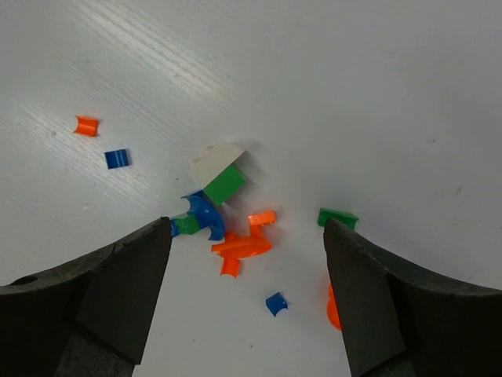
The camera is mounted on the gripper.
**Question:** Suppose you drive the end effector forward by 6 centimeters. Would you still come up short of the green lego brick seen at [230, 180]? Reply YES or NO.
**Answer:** YES

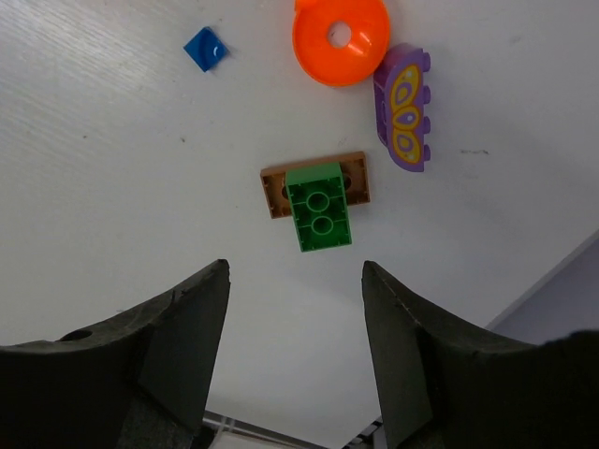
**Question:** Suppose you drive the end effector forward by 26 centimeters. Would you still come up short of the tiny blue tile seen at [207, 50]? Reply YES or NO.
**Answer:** NO

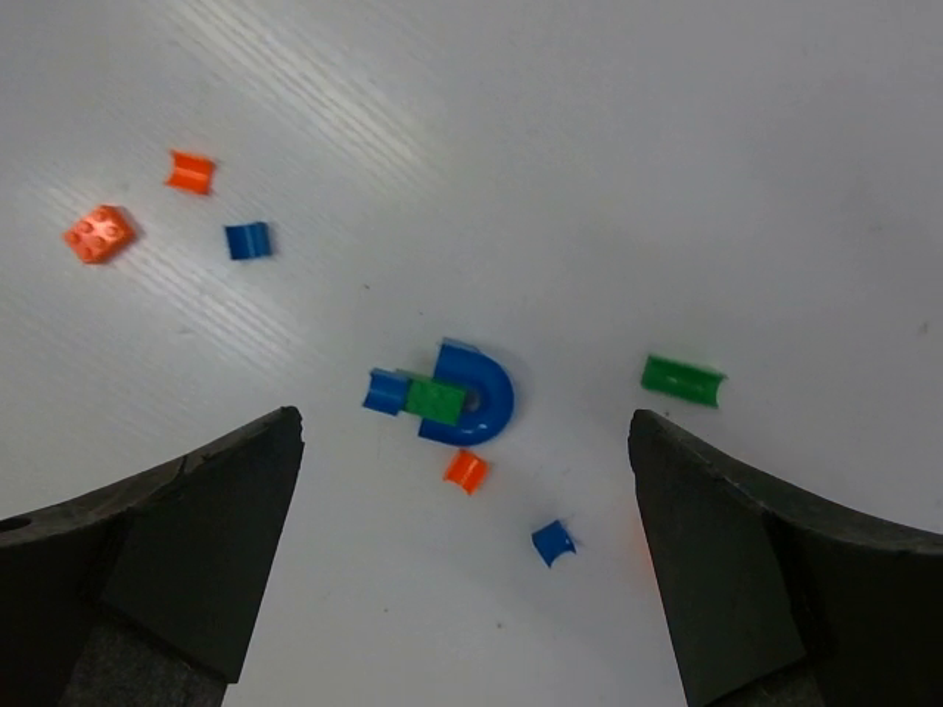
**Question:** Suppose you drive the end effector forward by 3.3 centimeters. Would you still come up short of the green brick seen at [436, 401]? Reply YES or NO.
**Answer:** YES

